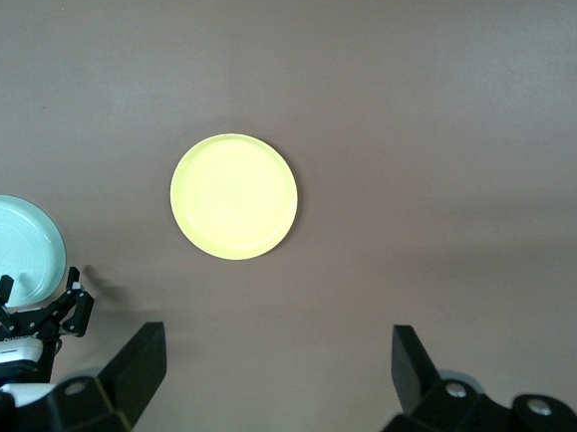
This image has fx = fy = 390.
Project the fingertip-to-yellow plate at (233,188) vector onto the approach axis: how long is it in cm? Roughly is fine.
40
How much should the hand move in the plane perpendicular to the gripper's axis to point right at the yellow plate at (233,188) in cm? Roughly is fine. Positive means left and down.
9, -2
